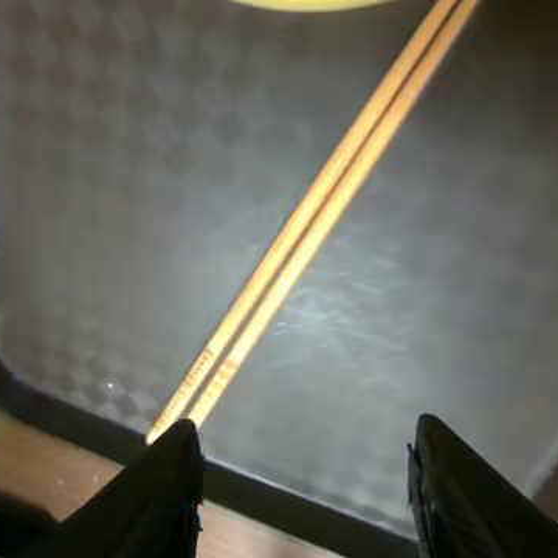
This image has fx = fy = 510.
tool tip to the chopstick located at (417, 45): 0.130 meters
